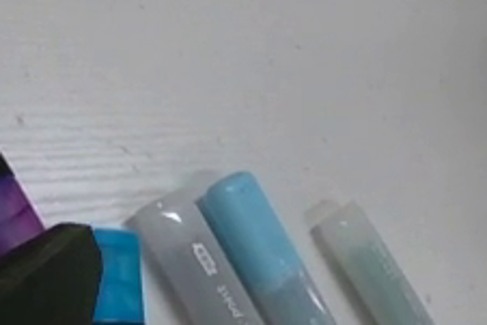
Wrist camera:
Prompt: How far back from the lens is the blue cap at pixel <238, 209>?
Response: 12.5 in.

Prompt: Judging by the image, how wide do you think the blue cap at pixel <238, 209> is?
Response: 0.9 in.

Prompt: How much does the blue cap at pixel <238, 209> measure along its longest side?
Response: 1.8 in.

